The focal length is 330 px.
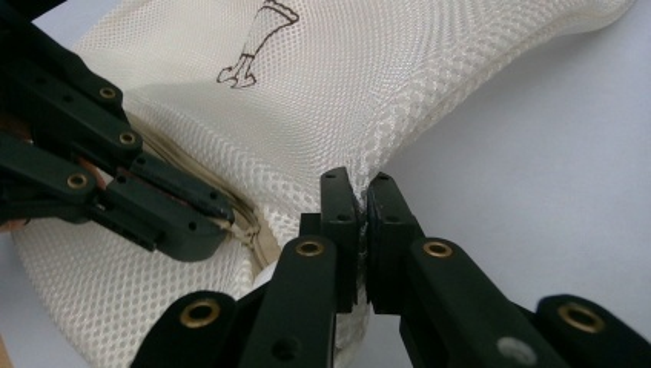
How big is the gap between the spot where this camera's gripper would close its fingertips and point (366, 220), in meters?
0.023

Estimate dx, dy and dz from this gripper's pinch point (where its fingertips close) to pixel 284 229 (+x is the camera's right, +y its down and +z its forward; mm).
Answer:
(-23, 10, 9)

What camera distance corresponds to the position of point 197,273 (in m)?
0.139

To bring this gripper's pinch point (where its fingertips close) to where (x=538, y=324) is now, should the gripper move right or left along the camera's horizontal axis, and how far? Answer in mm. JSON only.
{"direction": "right", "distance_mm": 27}

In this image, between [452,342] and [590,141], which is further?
[590,141]

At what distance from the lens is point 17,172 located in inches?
3.98

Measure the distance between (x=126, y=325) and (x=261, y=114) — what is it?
12.8cm

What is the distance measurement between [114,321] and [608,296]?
0.625 feet

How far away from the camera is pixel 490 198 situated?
6.14 inches

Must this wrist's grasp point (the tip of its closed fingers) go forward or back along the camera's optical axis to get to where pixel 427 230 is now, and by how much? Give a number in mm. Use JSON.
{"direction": "forward", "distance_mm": 42}

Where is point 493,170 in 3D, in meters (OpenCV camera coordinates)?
(0.083, -0.006, 0.163)

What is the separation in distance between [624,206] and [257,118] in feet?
0.601

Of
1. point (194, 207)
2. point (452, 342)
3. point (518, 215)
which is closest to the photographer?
point (452, 342)

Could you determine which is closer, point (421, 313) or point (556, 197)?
point (421, 313)

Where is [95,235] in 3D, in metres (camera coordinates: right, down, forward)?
(-0.115, 0.026, 0.167)

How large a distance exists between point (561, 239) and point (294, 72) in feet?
0.557

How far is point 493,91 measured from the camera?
0.617 ft

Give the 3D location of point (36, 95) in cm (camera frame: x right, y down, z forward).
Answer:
(-10.1, -3.1, 11.5)

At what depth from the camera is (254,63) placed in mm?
229

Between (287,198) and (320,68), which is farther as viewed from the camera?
(320,68)

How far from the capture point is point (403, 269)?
0.245 feet

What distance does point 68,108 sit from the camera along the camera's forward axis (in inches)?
4.64

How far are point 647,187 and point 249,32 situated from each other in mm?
244

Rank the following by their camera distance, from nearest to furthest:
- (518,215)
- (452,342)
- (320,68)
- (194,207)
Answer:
(452,342), (194,207), (518,215), (320,68)

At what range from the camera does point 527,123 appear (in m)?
0.173

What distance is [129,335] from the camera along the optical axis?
0.125 m

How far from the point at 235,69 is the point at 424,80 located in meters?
0.165
